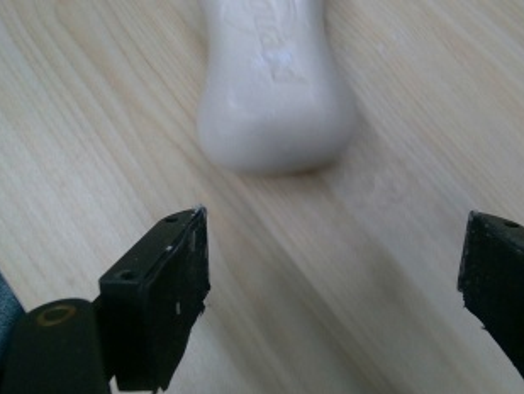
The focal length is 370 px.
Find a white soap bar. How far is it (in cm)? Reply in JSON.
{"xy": [277, 109], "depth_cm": 10.9}
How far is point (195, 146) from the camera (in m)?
0.14
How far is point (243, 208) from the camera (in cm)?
13.3
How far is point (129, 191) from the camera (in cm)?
13.3
